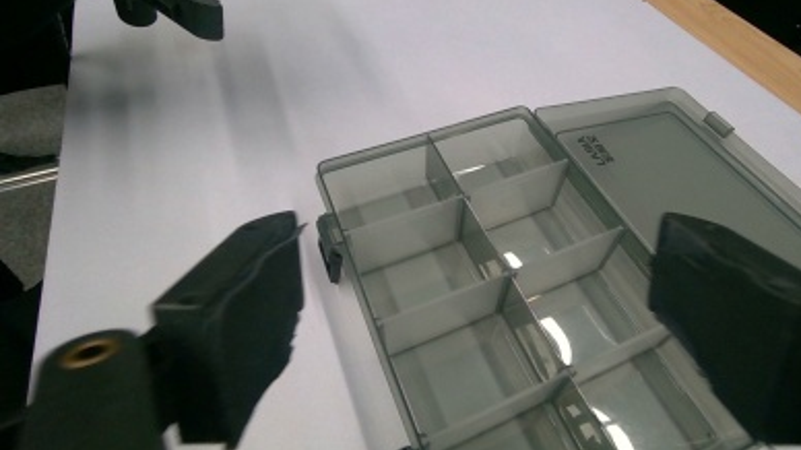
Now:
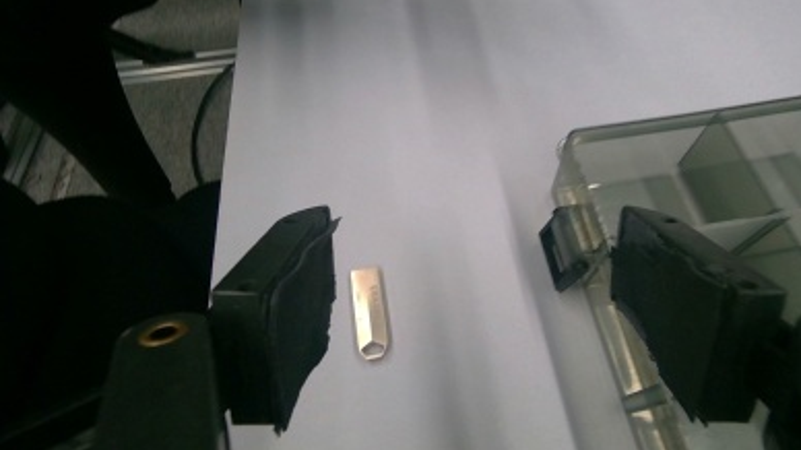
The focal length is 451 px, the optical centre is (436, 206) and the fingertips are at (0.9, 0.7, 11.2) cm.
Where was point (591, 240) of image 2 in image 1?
[337, 236]
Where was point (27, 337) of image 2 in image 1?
out of view
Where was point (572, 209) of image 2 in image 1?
[326, 217]
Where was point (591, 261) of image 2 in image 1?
[341, 251]
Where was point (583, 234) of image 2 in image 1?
[331, 232]
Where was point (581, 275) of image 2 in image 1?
[340, 265]
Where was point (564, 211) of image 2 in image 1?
[323, 220]
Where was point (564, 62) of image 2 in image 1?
[347, 116]
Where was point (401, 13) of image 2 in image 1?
[215, 93]
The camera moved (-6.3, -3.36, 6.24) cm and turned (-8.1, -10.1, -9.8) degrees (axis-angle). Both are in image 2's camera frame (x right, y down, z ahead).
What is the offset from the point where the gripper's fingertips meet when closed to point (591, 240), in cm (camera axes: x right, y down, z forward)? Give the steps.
In image 1: (337, 236)
Lens distortion: small
Corrected for the turn = (337, 236) rotated by (8.1, 10.1, 9.8) degrees = (419, 162)
Shift in x = 419 − 591 = -172 px
Pixels from centre = 419 − 436 = -17 px
Depth = (focal length × move right − pixels from centre × move ahead) / shift = (451 × (-6.3) − (-17) × 6.24) / (-172) = (-2841.3 − (-106.08)) / (-172) = -2735.22 / (-172) = 15.9 cm
Right of the camera = (x − centre x) × depth / focal length = (591 − 436) × 15.9 / 451 = 5.5 cm
Down from the camera = (y − centre y) × depth / focal length = (240 − 206) × 15.9 / 451 = 1.2 cm
From the fingertips = (right, down, depth) − fingertips = (5.5, 1.2, 15.9) − (0.9, 0.7, 11.2) = (4.6, 0.5, 4.7) cm
If I closed now, would that point be between the fingertips? no
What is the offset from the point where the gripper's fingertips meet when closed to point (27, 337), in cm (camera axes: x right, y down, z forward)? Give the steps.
In image 1: out of view, so can't triangulate
Depth ≈ 19.2 cm
Right of the camera ≈ -17.6 cm
Down from the camera ≈ 5.7 cm
From the fingertips = (right, down, depth) − fingertips = (-17.6, 5.7, 19.2) − (0.9, 0.7, 11.2) = (-18.5, 5.0, 8.0) cm
If I closed now, would that point be between the fingertips? no
